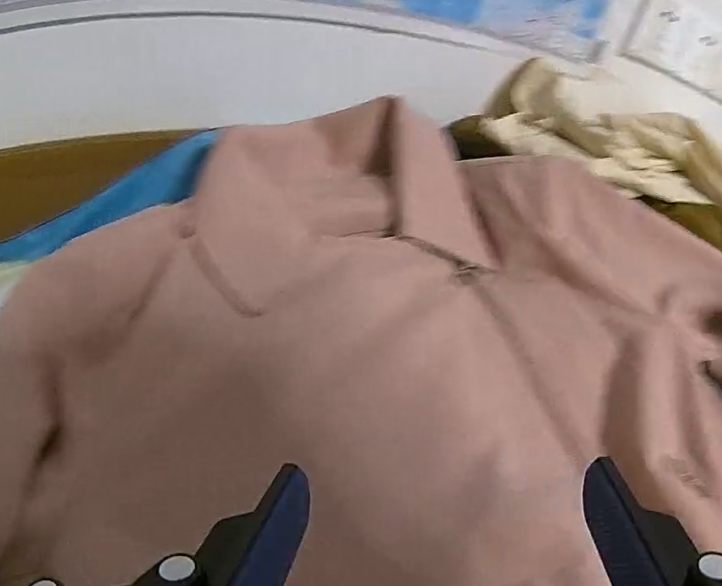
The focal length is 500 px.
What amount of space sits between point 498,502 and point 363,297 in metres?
0.14

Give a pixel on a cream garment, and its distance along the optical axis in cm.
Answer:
(652, 149), 38.5 cm

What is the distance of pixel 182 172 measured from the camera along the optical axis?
35.6cm

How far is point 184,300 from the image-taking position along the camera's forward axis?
0.27m

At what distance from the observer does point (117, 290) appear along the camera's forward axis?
0.25m

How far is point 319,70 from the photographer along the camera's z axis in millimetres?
366

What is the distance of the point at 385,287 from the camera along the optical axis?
11.66 inches

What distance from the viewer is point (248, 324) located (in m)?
0.27

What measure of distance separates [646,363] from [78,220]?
415 mm

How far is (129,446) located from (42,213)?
24.3 centimetres

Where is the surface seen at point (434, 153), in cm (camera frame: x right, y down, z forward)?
(5.1, -10.3, 35.4)

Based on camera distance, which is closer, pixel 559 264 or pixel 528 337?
pixel 528 337

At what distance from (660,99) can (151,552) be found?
0.61 meters

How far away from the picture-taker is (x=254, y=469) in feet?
0.67

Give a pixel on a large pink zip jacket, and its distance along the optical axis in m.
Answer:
(363, 401), 0.233 m

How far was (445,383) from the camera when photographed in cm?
24.5

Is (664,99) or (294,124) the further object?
(664,99)

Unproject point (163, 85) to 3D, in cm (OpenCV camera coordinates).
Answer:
(-15.2, -15.7, 33.3)

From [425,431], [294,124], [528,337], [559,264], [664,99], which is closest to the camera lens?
[425,431]
